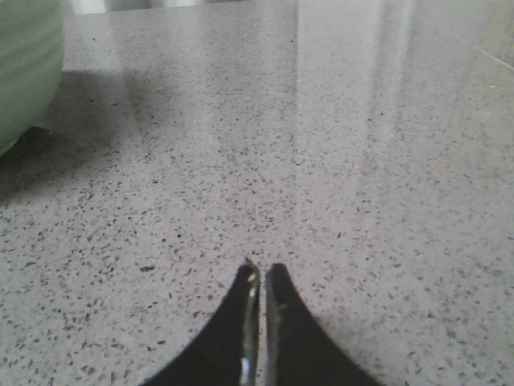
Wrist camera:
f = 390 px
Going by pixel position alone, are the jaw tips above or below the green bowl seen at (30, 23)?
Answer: below
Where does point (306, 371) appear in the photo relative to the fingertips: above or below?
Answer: below
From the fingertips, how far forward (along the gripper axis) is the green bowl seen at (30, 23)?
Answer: 12 centimeters
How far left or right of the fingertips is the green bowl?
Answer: left by 12 centimeters
